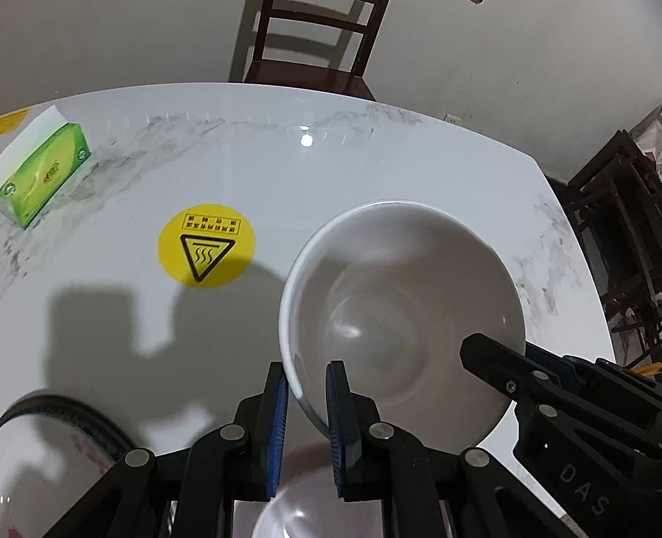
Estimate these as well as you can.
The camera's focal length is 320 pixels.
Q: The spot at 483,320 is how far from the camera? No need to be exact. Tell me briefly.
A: Around 15 cm.
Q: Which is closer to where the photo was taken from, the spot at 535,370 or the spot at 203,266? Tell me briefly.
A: The spot at 535,370, it seems.
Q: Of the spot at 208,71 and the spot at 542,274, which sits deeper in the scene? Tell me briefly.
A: The spot at 208,71.
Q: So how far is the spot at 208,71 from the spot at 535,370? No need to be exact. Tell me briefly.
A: About 116 cm, straight-line.
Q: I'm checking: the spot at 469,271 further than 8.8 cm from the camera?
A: yep
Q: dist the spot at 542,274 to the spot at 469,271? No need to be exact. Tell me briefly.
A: Just about 38 cm.
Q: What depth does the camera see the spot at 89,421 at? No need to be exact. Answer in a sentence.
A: I'd say 16 cm.
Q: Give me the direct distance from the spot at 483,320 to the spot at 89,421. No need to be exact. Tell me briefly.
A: Straight line: 27 cm.
